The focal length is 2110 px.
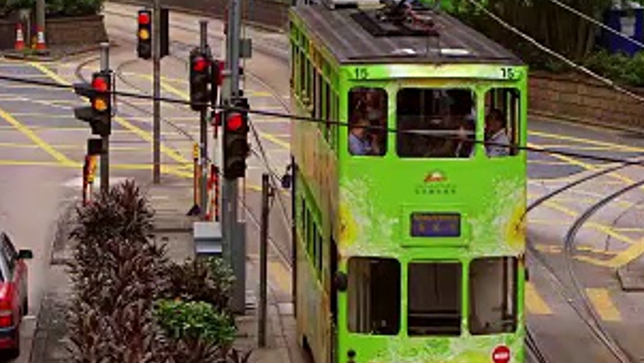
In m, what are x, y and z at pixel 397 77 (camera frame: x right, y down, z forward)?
(0.76, -1.04, 21.23)

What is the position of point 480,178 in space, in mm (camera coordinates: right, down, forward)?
(1577, -32, 20939)

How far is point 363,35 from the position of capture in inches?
912

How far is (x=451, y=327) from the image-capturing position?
21.2m

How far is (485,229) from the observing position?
20.9m

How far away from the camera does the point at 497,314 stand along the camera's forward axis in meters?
21.3

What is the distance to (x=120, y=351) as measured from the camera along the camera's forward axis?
20468 millimetres

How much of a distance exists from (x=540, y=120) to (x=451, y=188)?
28.6m

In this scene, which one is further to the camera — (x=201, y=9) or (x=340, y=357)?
(x=201, y=9)

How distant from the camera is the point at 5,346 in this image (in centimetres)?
2661

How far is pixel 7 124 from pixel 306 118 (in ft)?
78.1

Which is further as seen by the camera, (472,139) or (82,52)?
(82,52)

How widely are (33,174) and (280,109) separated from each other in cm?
891

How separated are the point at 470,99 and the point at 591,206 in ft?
59.6

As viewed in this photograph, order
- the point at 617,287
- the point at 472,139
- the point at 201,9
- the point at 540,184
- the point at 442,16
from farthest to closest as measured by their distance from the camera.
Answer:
the point at 201,9, the point at 540,184, the point at 617,287, the point at 442,16, the point at 472,139

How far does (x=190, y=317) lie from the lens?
24.7 meters

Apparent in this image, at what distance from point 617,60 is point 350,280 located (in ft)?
95.3

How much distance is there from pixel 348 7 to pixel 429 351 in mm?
8600

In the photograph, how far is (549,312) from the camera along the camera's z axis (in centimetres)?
3091

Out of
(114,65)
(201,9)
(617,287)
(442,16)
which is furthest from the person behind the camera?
(201,9)

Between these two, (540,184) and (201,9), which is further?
(201,9)

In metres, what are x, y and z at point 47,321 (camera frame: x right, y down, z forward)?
(-3.72, 1.89, 28.76)

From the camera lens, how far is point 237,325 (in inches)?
1170
